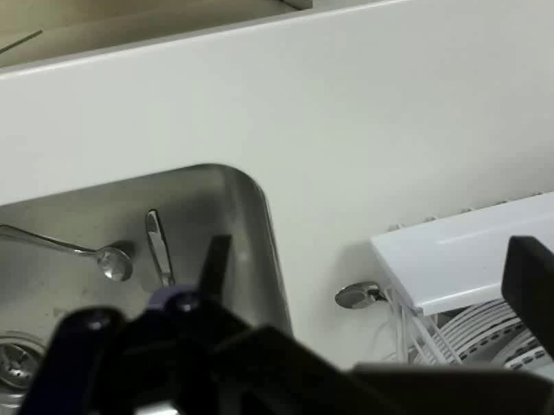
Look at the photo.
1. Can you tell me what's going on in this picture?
A dark gripper is held over a kitchen counter, with cutlery lying in a metal sink on the left and a dish rack on the right.
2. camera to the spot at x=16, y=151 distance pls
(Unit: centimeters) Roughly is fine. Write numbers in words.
Forty-three centimetres.
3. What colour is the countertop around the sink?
White
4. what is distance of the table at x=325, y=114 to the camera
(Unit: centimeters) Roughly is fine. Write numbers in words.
Forty-seven centimetres.
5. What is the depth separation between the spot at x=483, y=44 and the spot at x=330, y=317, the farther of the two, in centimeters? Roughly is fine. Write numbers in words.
Twelve centimetres.
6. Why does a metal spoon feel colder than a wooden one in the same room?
Metal conducts heat away from your hand faster than wood does.
